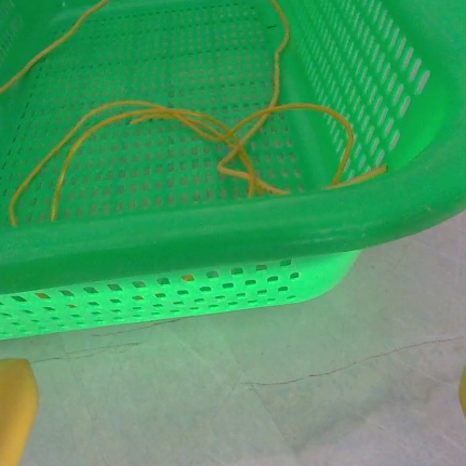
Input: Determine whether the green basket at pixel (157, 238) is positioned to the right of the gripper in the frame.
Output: no
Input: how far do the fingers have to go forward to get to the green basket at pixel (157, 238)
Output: 0.006 m ahead.
